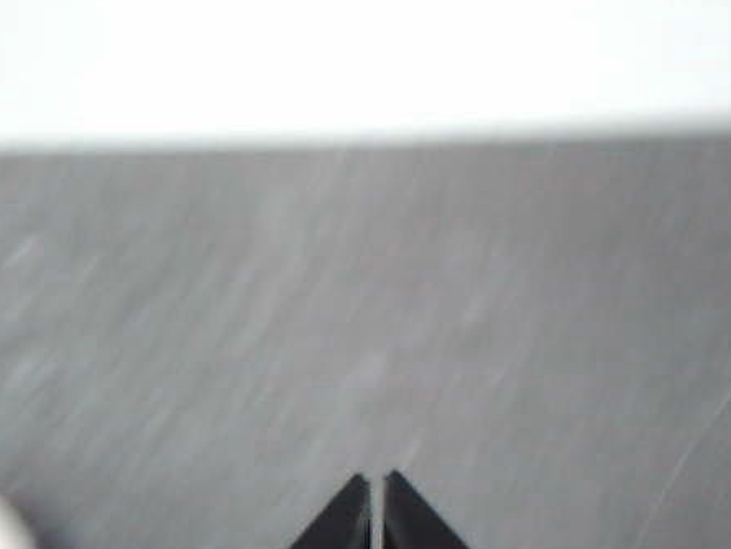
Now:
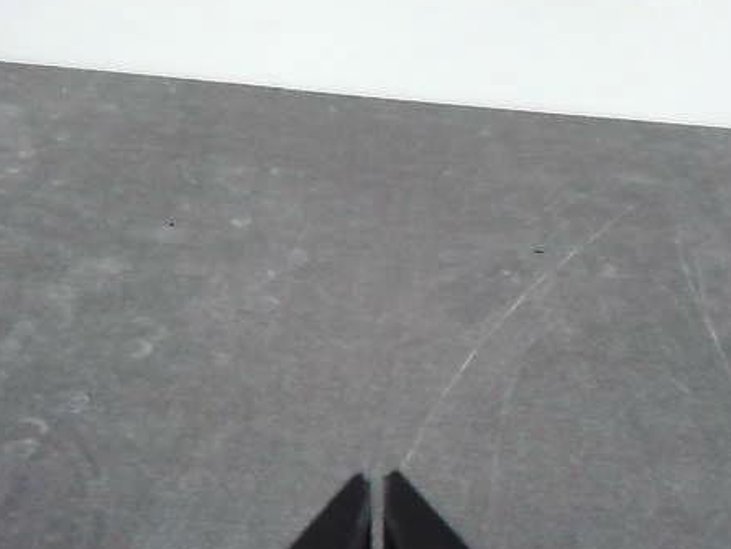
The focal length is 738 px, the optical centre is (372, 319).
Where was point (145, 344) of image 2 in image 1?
[415, 438]
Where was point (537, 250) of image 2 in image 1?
out of view
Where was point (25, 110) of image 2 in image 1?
[293, 195]
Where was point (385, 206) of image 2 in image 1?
[604, 272]
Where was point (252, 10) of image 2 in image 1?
[471, 71]
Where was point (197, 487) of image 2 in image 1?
out of view
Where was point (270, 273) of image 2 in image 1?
[506, 359]
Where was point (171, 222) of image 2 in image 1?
[421, 309]
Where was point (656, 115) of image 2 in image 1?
out of view
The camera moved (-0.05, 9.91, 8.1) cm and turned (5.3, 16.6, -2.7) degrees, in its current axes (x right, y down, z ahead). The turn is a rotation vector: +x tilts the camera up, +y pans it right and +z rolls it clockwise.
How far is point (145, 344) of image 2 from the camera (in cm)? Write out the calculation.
Match in image 1: (415, 438)
Lens distortion: small
Corrected for the turn = (415, 438) rotated by (-5.3, -16.6, 2.7) degrees = (189, 511)
Parallax in y = 511 - 344 = 167 px
Pixels from centre = 511 - 319 = 192 px
Depth = (focal length * move down - pixels from centre * move ahead) / parallax = (738 * 9.91 - 192 * 8.1) / 167 = (7313.58 - 1555.2) / 167 = 5758.38 / 167 = 34.5 cm
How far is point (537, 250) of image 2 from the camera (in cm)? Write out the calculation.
Match in image 1: out of view, so can't triangulate
Depth ≈ 47.0 cm
